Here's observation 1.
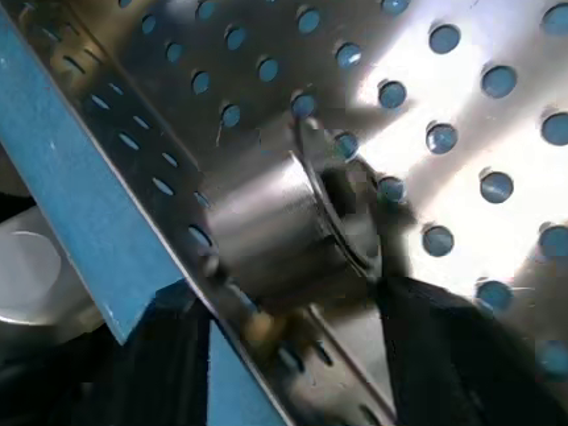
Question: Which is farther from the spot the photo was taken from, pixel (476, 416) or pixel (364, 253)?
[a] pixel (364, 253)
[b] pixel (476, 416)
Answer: [a] pixel (364, 253)

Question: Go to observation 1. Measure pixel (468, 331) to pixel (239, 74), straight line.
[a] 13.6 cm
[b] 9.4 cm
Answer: [b] 9.4 cm

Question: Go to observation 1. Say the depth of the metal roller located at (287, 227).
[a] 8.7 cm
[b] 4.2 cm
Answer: [a] 8.7 cm

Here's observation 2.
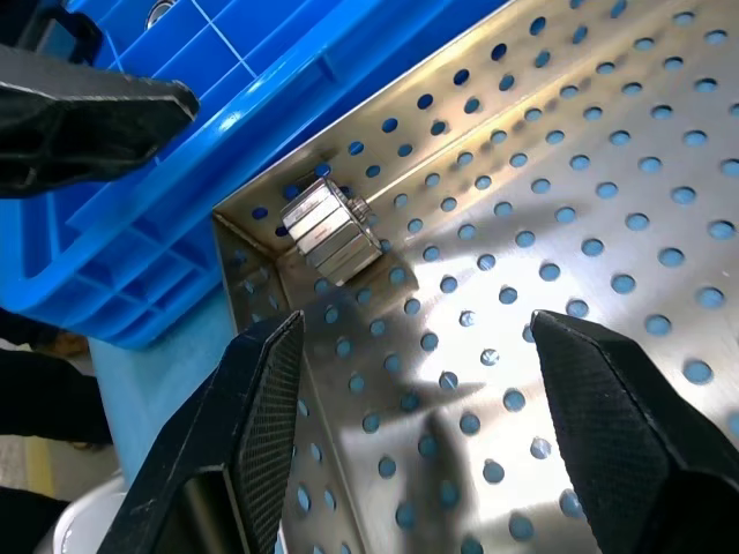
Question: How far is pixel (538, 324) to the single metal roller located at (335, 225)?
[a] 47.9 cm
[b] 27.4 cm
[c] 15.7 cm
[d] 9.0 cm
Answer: [d] 9.0 cm

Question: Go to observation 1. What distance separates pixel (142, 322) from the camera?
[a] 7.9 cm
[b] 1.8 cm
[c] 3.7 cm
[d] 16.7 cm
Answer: [a] 7.9 cm

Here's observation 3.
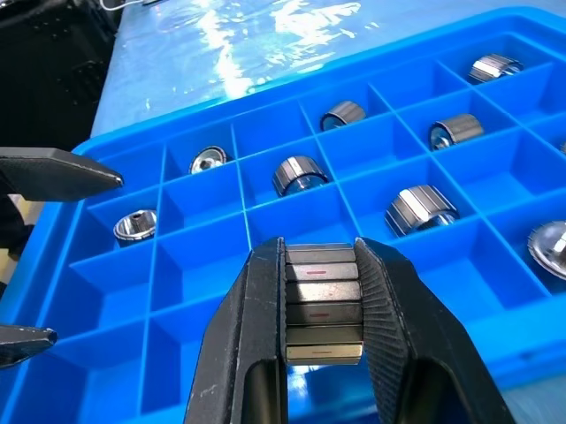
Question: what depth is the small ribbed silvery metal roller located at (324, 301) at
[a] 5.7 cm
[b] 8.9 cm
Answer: [b] 8.9 cm

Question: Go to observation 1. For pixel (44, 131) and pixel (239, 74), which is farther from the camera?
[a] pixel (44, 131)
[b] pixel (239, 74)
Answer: [a] pixel (44, 131)

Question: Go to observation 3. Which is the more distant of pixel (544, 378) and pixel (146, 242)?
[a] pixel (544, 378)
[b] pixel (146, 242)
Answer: [b] pixel (146, 242)

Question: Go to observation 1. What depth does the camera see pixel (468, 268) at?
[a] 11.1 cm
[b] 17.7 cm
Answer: [a] 11.1 cm

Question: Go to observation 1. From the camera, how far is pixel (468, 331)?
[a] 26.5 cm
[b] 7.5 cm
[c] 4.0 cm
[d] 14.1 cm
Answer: [b] 7.5 cm

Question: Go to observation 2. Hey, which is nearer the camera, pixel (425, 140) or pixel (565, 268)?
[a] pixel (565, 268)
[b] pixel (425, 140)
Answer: [a] pixel (565, 268)

